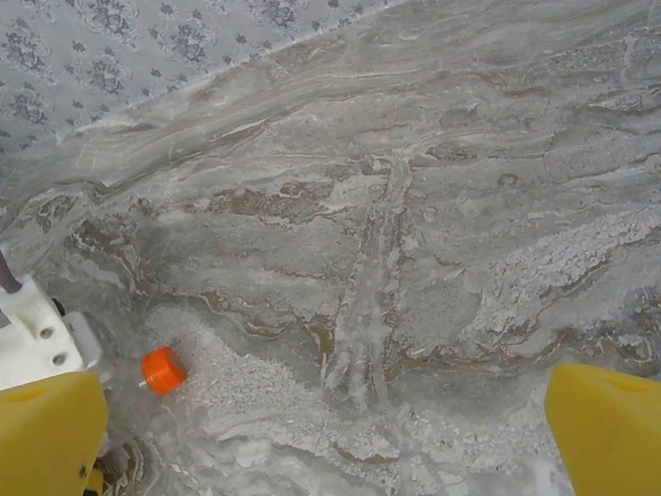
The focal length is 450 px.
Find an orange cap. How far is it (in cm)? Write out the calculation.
Position in the image: (163, 369)
Endpoints: (152, 352), (173, 390)
Span in pixels = sqrt((173 - 152)^2 + (390 - 352)^2) = 43 px
Physical span ≈ 2.9 cm
Depth = focal length * physical span / span in pixels = 450 * 2.9 / 43 = 30.3 cm
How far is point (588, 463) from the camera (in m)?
0.08
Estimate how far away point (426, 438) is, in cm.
26.0
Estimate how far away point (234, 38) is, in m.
0.53
